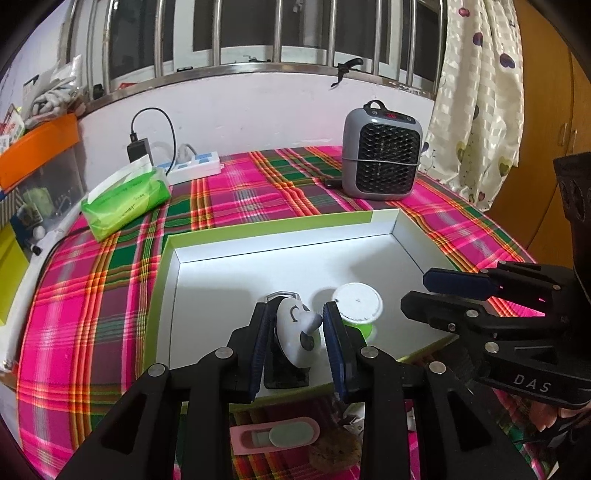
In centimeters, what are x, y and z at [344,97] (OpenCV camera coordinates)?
(12.7, -40.0, 48.5)

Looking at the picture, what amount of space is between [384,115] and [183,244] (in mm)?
282

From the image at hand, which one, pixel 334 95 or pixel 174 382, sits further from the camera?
pixel 334 95

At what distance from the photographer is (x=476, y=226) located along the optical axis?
11.37 inches

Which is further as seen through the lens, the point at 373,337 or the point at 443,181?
the point at 443,181

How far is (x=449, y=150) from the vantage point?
1.907 feet

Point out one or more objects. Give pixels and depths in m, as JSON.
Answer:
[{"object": "green tissue pack", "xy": [126, 201], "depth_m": 0.250}, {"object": "white lid", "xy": [357, 303], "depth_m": 0.141}, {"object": "grey heater", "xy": [382, 159], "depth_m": 0.271}, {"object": "pink case", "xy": [275, 438], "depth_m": 0.087}, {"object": "power strip", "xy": [196, 166], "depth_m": 0.360}]

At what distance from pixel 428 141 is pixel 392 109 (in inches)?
7.93

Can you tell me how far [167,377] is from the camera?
0.06 metres

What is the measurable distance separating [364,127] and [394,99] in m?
0.45

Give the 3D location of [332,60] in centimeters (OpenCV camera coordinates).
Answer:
(9.4, -48.3, 41.8)

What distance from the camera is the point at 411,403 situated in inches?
4.21

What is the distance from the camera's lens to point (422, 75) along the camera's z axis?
1.815 ft

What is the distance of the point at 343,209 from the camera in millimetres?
297

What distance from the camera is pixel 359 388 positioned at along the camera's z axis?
65mm

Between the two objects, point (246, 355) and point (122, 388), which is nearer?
point (246, 355)

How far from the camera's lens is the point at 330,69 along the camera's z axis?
43.1 cm

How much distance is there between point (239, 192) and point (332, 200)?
0.14m
